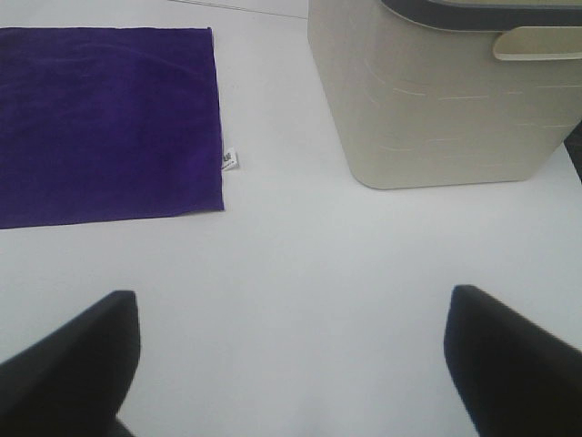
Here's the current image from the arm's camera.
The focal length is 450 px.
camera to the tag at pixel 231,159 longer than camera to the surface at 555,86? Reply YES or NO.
YES.
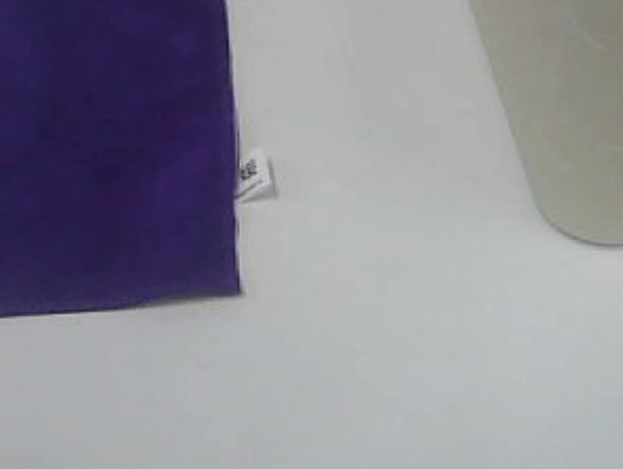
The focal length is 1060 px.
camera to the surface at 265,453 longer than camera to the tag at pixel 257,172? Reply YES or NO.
NO.
